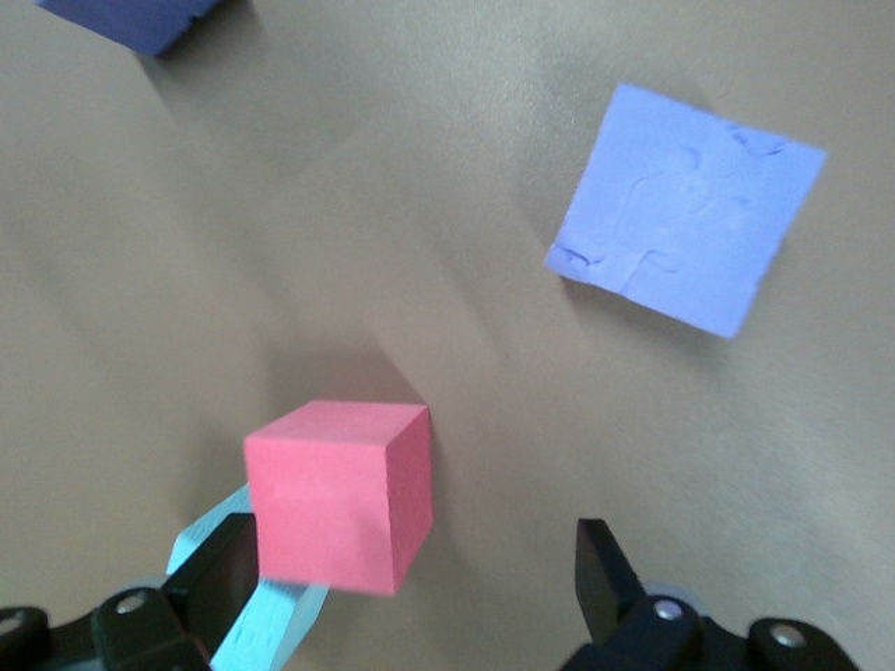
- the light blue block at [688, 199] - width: 6.0 centimetres.
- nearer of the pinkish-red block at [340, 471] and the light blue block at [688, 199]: The light blue block.
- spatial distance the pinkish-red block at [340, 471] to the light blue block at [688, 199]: 15.1 centimetres.
